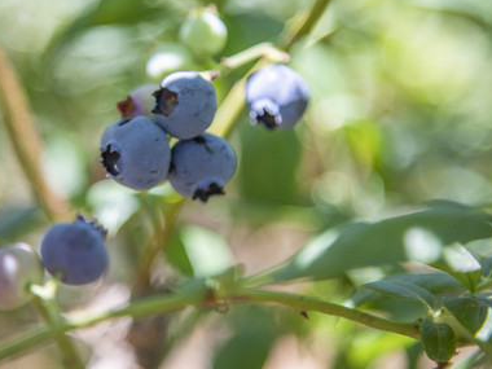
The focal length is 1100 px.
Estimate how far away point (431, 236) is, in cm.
22.1
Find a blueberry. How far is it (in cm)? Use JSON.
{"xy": [136, 152], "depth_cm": 20.5}
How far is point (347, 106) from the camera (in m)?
0.314
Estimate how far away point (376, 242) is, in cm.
22.1
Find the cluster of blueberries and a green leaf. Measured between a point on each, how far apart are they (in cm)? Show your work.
Cluster of blueberries: pixel (189, 126), depth ≈ 20.8 cm
Green leaf: pixel (386, 242), depth ≈ 22.0 cm
Difference across the image ≈ 4.5 cm
Depth difference = 22.0 - 20.8 = 1.2 cm
Straight-line distance = √(difference across the image² + depth difference²) = √(4.5² + 1.2²) = 4.7 cm
